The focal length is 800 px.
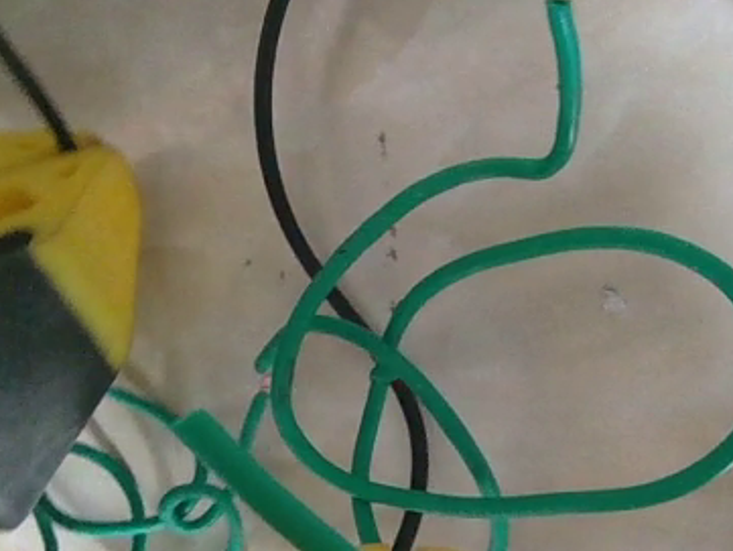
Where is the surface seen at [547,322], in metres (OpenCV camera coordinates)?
(0.031, 0.008, 0.137)

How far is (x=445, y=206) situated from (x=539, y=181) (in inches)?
0.68

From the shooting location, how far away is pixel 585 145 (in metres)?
0.132

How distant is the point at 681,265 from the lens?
12.7 cm

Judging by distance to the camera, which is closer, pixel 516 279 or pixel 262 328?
pixel 516 279

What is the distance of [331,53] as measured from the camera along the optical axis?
0.493ft

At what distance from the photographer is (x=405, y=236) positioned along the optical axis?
0.147 m

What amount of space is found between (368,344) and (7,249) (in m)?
0.062

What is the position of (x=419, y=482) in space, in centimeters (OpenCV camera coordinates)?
(1.0, 3.8, 14.7)

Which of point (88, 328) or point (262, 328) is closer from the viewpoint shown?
point (88, 328)

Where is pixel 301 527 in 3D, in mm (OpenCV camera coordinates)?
(-5, 21, 68)

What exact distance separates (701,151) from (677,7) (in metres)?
0.023

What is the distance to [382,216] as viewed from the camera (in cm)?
14.2

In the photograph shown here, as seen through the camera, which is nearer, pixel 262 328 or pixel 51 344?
pixel 51 344

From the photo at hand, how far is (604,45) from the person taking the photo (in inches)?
5.12

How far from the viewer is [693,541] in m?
0.130

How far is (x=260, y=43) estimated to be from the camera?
0.154 metres

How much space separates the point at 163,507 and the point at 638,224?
0.114m

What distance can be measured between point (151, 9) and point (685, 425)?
0.131 meters

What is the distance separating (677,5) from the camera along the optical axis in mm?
125

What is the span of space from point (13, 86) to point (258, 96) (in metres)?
0.067
